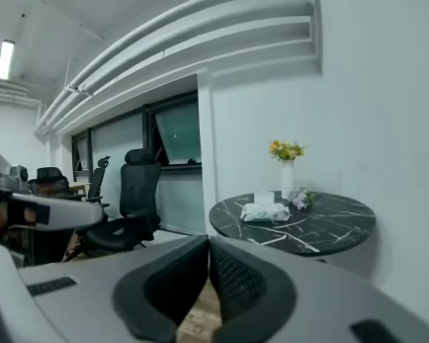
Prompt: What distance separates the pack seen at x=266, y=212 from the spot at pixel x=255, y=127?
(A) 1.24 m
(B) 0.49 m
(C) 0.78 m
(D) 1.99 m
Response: (C) 0.78 m

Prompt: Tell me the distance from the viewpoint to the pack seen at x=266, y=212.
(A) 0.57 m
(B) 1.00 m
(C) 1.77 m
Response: (A) 0.57 m

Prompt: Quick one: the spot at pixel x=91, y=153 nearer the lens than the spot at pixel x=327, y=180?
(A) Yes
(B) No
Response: (B) No

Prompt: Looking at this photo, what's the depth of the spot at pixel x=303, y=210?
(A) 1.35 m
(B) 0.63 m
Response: (B) 0.63 m

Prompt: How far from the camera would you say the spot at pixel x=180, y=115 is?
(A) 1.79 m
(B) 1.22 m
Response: (A) 1.79 m

